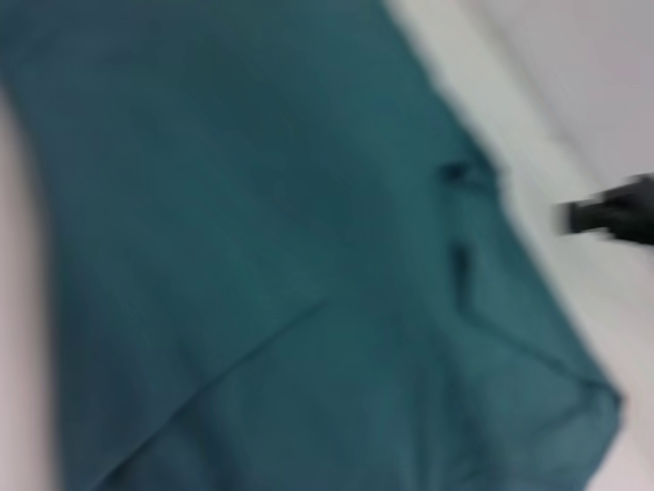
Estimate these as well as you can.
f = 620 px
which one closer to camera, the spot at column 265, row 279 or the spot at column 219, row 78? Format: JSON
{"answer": "spot at column 265, row 279"}
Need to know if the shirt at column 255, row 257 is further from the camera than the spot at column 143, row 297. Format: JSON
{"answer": true}
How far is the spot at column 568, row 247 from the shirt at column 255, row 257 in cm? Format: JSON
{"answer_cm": 49.0}
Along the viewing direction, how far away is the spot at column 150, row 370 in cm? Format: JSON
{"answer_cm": 26.2}
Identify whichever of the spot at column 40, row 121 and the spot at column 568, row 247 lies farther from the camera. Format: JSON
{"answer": "spot at column 568, row 247"}
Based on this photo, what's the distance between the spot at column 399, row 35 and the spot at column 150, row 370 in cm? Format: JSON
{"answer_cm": 59.4}
